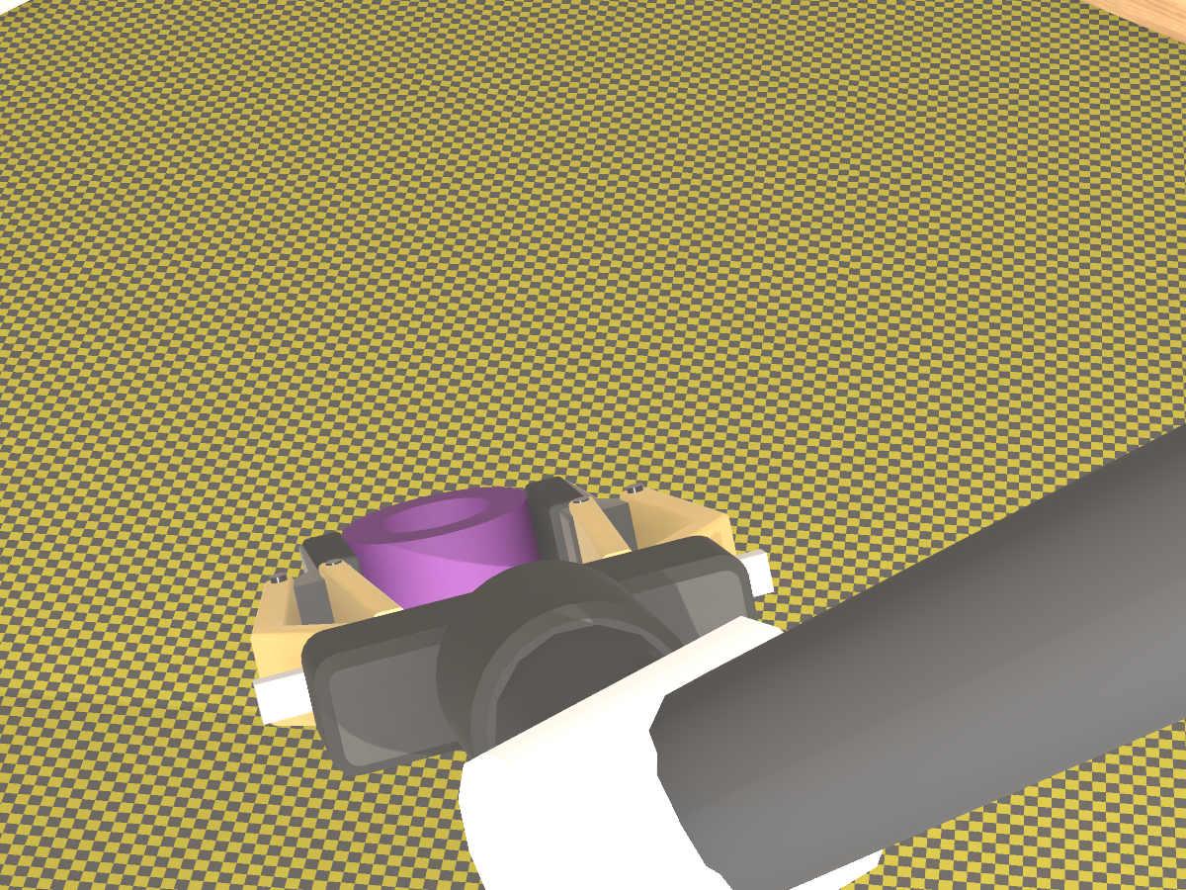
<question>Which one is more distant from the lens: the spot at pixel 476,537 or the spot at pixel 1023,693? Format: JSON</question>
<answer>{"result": "spot at pixel 476,537"}</answer>
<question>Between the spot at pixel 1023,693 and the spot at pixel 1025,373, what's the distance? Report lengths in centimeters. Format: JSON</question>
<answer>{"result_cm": 236.0}</answer>
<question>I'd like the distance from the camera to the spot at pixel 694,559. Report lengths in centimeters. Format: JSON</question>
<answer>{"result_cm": 67.7}</answer>
